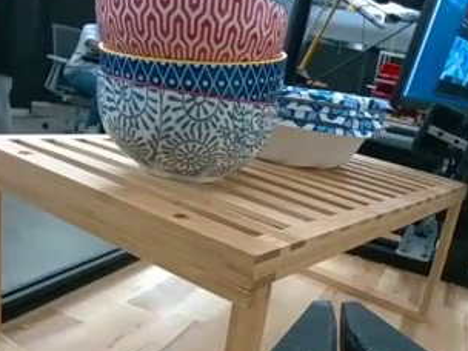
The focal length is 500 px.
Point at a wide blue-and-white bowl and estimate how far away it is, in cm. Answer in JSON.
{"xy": [248, 82], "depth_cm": 29.3}
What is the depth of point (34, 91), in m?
5.263
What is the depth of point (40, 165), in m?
0.299
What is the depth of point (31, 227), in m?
2.761
